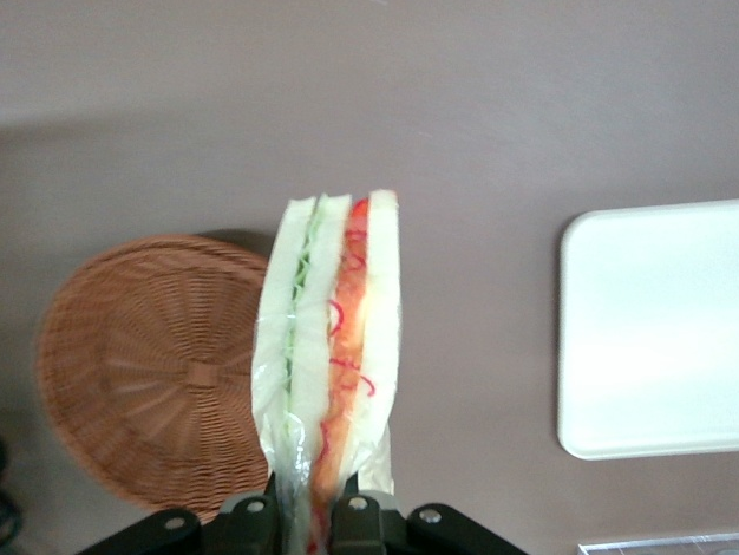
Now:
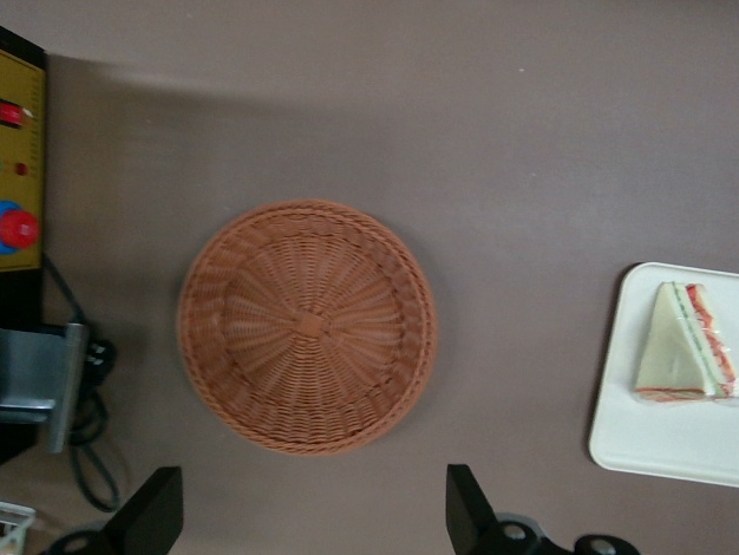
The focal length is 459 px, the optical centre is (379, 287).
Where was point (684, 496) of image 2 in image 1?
[681, 467]
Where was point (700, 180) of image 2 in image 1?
[640, 92]
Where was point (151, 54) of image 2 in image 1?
out of view
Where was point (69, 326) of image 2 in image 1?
out of view
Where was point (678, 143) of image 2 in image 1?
[603, 50]
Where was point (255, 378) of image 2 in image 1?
[163, 442]
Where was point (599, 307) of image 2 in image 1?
[541, 279]
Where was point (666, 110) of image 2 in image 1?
[579, 8]
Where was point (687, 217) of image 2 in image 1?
[632, 145]
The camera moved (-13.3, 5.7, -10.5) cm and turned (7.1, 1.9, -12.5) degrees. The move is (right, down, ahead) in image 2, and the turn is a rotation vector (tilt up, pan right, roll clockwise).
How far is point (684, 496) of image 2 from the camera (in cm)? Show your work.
Match in image 1: (681, 467)
Lens distortion: small
Without the rotation = (681, 467) rotated by (-7.1, -1.9, 12.5) degrees = (625, 596)
Shift in y = 596 − 496 = 100 px
Pixels from centre = 596 − 287 = 309 px
Depth = (focal length × move down − pixels from centre × move ahead) / shift = (459 × 5.7 − 309 × (-10.5)) / 100 = (2616.3 − (-3244.5)) / 100 = 5860.8 / 100 = 58.6 cm
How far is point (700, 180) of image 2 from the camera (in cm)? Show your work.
Match in image 1: (640, 92)
Lens distortion: small
Without the rotation = (640, 92) rotated by (-7.1, -1.9, 12.5) degrees = (639, 214)
Shift in x = 639 − 700 = -61 px
Pixels from centre = 639 − 379 = 260 px
Depth = (focal length × move right − pixels from centre × move ahead) / shift = (459 × (-13.3) − 260 × (-10.5)) / (-61) = (-6104.7 − (-2730)) / (-61) = -3374.7 / (-61) = 55.3 cm
